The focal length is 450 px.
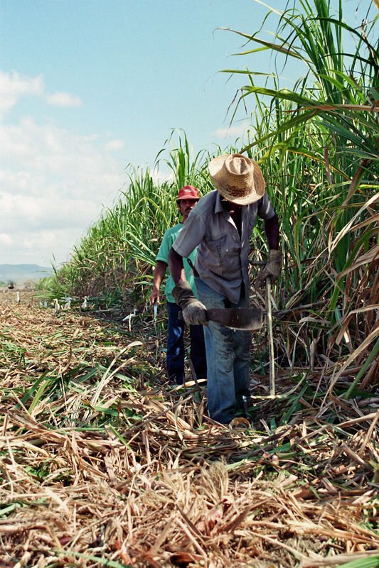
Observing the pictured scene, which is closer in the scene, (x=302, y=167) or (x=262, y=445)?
(x=262, y=445)

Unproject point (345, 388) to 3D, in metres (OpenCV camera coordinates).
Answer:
(0.84, 0.57, 2.44)

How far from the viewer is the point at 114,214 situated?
668cm

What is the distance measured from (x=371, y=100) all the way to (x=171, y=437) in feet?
6.06

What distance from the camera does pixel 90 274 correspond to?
7.69m

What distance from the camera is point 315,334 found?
116 inches

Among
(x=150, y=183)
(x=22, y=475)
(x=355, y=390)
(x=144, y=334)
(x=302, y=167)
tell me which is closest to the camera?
(x=22, y=475)

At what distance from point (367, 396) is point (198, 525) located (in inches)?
47.3

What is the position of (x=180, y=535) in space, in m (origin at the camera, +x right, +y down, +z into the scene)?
(-0.03, 0.76, 1.35)

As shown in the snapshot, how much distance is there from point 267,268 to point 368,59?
117 centimetres

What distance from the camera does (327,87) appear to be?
2.34 meters

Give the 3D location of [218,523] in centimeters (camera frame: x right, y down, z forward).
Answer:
(9, 75, 140)

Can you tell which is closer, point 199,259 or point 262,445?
point 262,445

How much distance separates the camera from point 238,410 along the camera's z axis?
266 centimetres

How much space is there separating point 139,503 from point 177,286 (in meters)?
1.28

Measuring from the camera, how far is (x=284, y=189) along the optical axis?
2635 mm

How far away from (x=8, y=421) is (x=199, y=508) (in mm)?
1164

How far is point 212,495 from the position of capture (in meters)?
1.59

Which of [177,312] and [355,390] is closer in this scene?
[355,390]

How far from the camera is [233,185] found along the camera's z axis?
241 centimetres

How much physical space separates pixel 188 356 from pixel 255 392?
1.03m

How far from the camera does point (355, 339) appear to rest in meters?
2.52

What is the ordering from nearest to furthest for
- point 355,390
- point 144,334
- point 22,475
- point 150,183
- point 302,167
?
point 22,475 < point 355,390 < point 302,167 < point 144,334 < point 150,183
